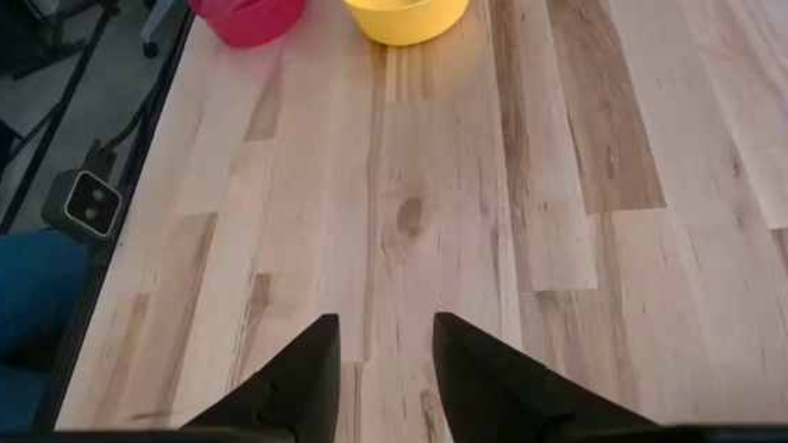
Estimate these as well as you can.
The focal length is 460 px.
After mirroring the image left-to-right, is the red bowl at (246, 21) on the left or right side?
right

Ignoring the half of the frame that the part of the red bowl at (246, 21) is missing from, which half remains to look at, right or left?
left

